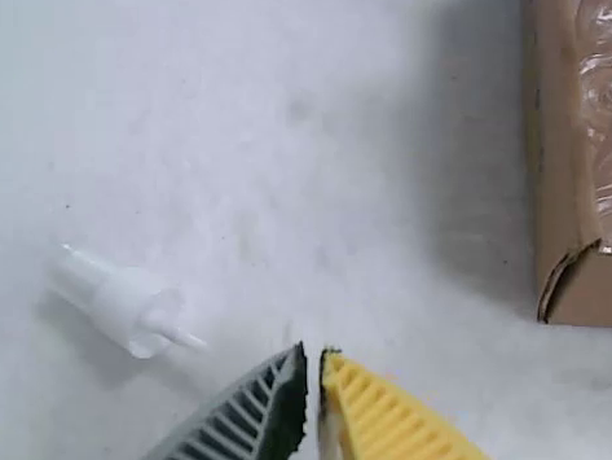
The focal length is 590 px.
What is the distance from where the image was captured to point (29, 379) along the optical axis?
0.530 ft

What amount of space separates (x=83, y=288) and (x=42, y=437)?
0.131ft

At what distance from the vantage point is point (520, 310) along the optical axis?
0.516 feet

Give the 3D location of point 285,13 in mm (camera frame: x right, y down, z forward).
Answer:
(-7, -73, 203)

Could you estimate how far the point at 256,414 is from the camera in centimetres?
11.1

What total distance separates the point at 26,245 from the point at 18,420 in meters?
0.05

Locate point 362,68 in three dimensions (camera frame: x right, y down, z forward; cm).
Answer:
(1.9, -5.2, 19.2)

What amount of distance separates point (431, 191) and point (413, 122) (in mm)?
24

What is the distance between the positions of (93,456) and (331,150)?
0.354 ft

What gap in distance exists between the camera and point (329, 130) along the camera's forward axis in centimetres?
18.4

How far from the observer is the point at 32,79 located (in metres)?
0.20

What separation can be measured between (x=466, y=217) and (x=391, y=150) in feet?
0.10

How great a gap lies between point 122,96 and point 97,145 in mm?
19

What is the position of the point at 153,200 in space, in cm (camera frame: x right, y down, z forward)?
(-4.6, -0.9, 18.0)

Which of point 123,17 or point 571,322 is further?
point 123,17

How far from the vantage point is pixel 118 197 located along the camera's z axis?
0.593 feet

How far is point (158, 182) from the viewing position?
182mm

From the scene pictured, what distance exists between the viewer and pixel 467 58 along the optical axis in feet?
0.63

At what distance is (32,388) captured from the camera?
16.1 cm
